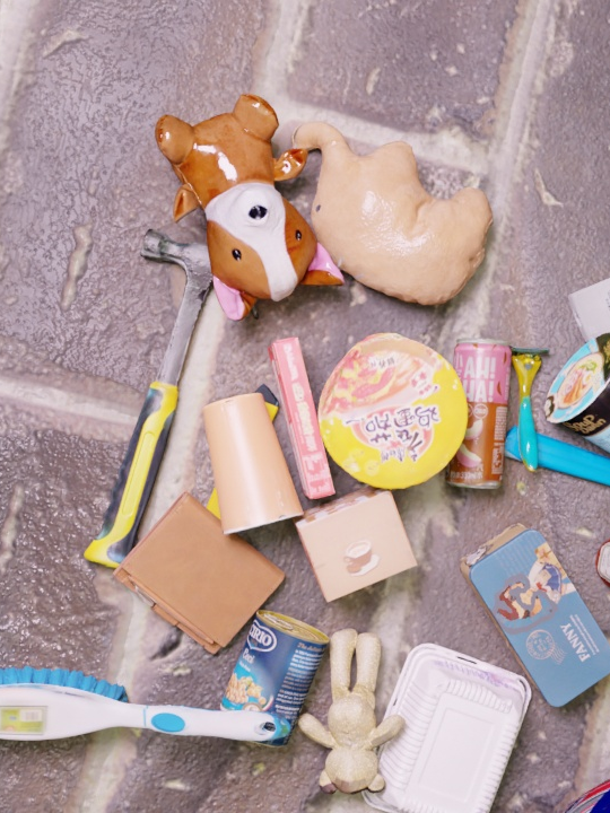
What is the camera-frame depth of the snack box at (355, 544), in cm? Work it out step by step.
Edge pixels: (309, 561), (403, 523)
Physical size across the view ≈ 9.7 cm
Size in the image = √((403 − 309)² + (561 − 523)²) = 101 px
Focal length ≈ 1040 px
Distance = focal length × physical size ÷ size in the image = 1040 × 9.7 ÷ 101 = 99.9 cm
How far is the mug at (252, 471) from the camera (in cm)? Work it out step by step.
Edge pixels: (228, 397), (263, 525)
Physical size across the view ≈ 12.6 cm
Size in the image = √((263 − 228)² + (525 − 397)²) = 133 px
Distance = focal length × physical size ÷ size in the image = 1040 × 12.6 ÷ 133 = 98.5 cm
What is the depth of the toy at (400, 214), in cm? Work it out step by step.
Edge pixels: (292, 141), (483, 260)
Physical size across the view ≈ 22.0 cm
Size in the image = √((483 − 292)² + (260 − 141)²) = 225 px
Distance = focal length × physical size ÷ size in the image = 1040 × 22.0 ÷ 225 = 101.7 cm
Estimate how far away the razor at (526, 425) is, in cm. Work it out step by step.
Edge pixels: (536, 349), (526, 468)
Physical size across the view ≈ 12.1 cm
Size in the image = √((536 − 526)² + (468 − 349)²) = 119 px
Distance = focal length × physical size ÷ size in the image = 1040 × 12.1 ÷ 119 = 105.7 cm
